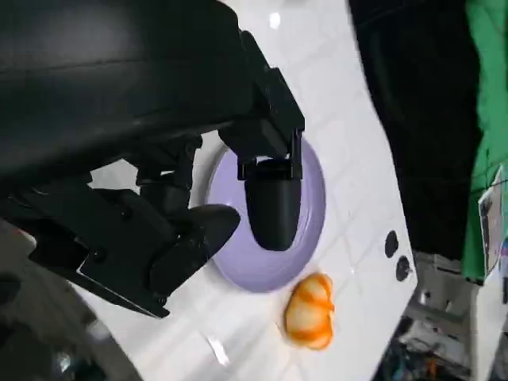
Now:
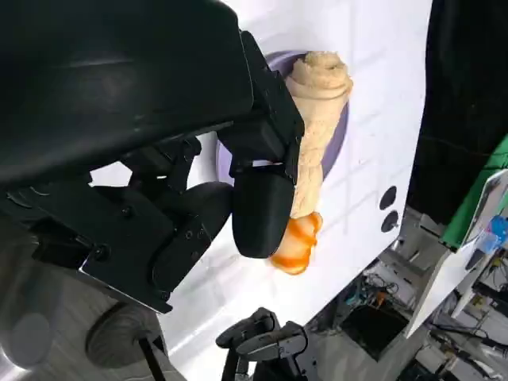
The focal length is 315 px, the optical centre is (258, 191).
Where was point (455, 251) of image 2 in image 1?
[482, 284]
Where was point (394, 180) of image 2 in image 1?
[390, 224]
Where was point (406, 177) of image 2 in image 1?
[400, 219]
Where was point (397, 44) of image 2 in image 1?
[344, 104]
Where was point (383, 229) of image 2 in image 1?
[399, 278]
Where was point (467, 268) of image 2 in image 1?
[504, 302]
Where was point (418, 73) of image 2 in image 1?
[372, 123]
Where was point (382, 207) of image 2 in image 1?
[388, 255]
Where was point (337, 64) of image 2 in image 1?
hidden
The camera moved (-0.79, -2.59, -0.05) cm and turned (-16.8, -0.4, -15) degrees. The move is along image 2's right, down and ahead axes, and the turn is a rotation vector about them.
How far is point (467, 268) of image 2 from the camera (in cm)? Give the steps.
In image 1: (504, 302)
Lens distortion: small
Corrected for the turn = (504, 302) rotated by (16.8, 0.4, 15) degrees = (464, 261)
Disparity in y = 261 − 268 = -7 px, too small to triangulate
Depth ≈ 136.2 cm
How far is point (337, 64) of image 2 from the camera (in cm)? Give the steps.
In image 1: hidden, so can't triangulate
Depth ≈ 31.5 cm
